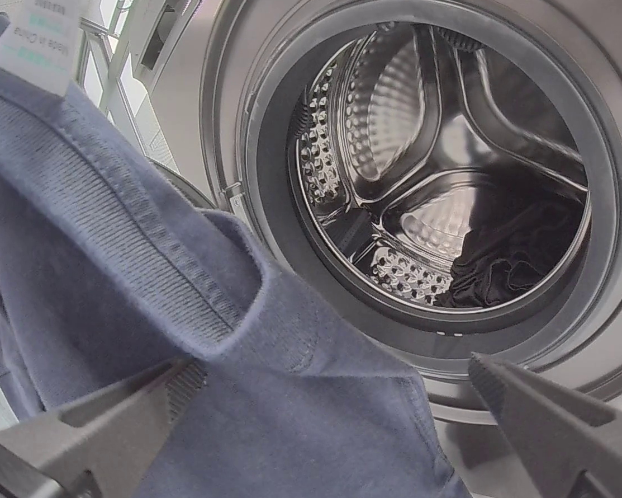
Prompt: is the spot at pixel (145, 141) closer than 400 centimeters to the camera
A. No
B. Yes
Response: B

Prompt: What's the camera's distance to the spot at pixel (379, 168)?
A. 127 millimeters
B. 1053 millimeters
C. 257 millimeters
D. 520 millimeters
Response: D

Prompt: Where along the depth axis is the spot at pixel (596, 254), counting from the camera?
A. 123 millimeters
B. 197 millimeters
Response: A

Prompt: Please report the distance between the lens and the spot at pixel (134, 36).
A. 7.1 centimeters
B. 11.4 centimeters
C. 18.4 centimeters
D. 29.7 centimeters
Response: D

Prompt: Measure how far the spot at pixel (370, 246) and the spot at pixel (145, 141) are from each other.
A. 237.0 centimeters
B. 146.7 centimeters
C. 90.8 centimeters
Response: A

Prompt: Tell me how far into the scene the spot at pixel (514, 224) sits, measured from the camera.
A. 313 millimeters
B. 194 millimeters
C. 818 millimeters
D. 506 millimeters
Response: A

